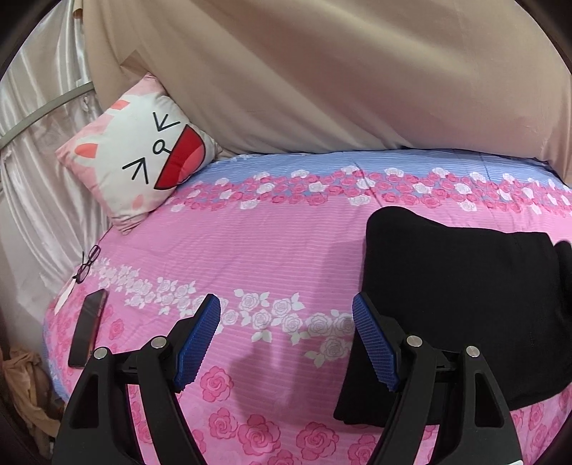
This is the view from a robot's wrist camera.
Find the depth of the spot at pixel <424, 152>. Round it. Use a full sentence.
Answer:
Along the camera's viewing axis, the spot at pixel <424, 152> is 40 cm out.
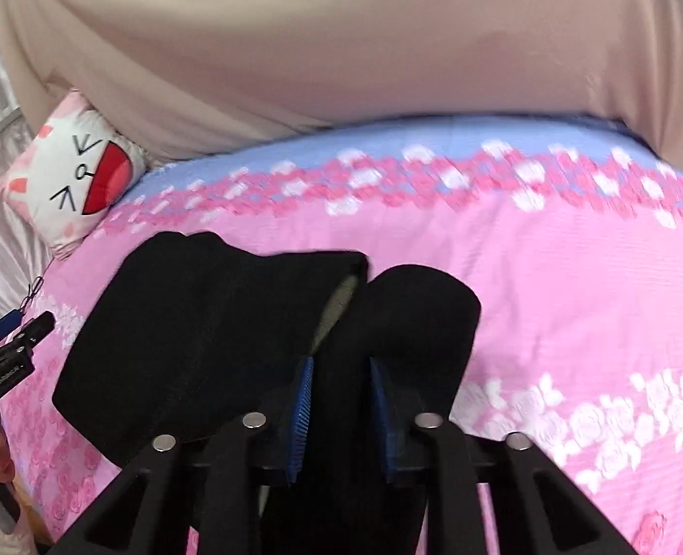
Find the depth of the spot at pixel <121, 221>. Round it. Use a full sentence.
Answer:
Along the camera's viewing axis, the spot at pixel <121, 221> is 51 cm out.
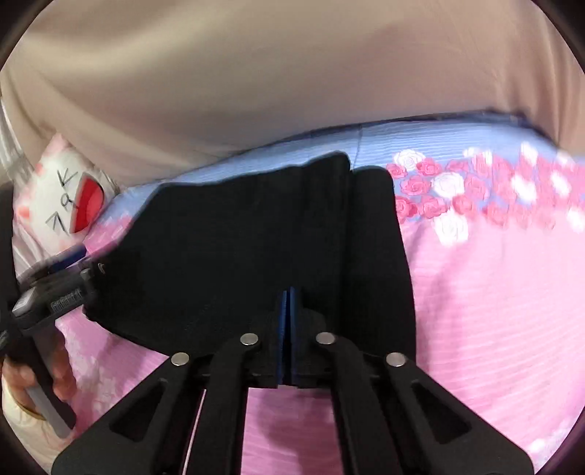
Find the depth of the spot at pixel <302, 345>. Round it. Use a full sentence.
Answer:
Along the camera's viewing axis, the spot at pixel <302, 345> is 8 cm out.
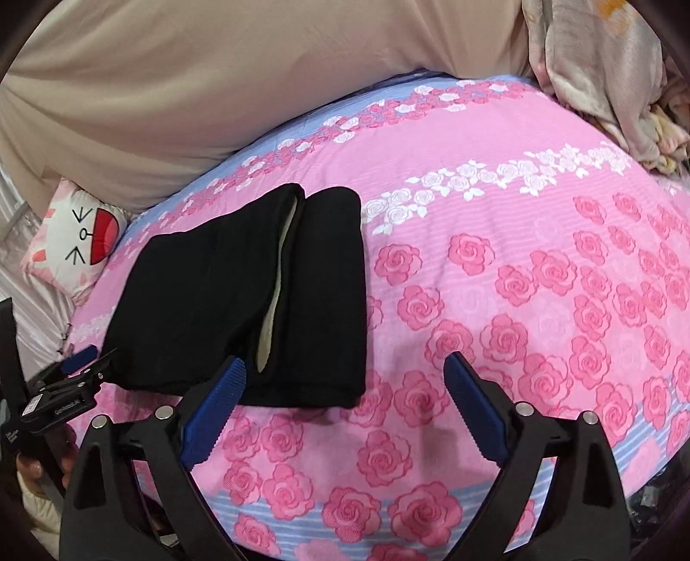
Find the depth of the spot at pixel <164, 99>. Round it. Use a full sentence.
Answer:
Along the camera's viewing axis, the spot at pixel <164, 99> is 34 cm out.
